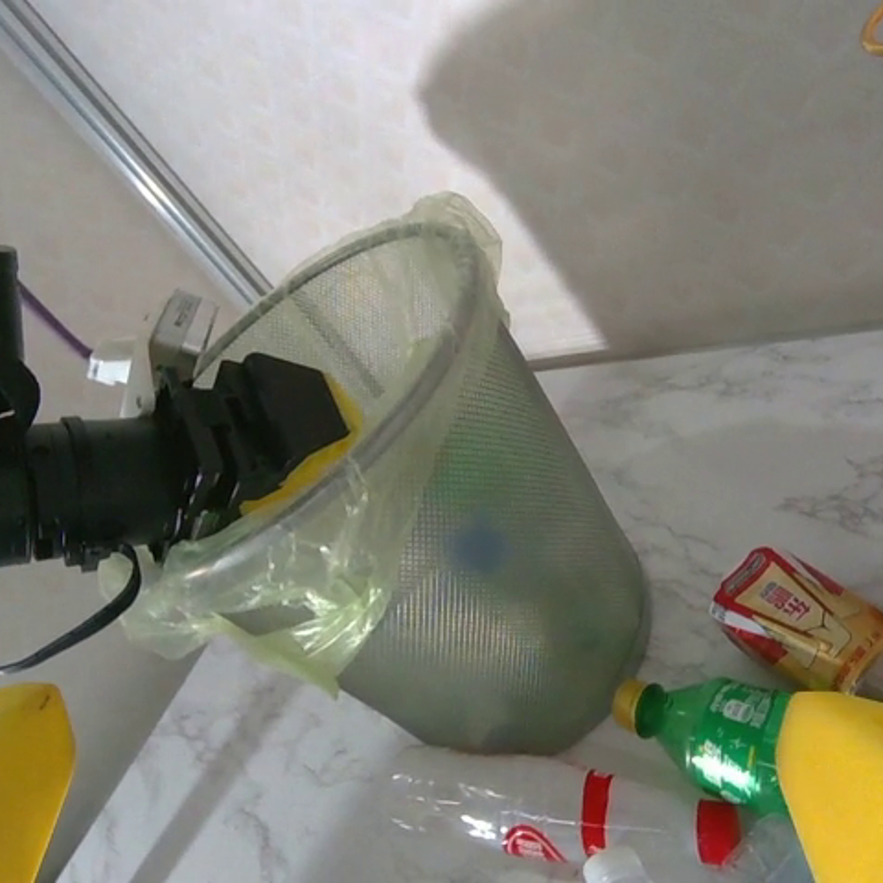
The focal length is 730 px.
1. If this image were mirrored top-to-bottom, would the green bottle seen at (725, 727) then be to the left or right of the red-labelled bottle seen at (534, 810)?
right
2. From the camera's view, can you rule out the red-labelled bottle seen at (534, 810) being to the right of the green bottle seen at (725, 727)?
yes
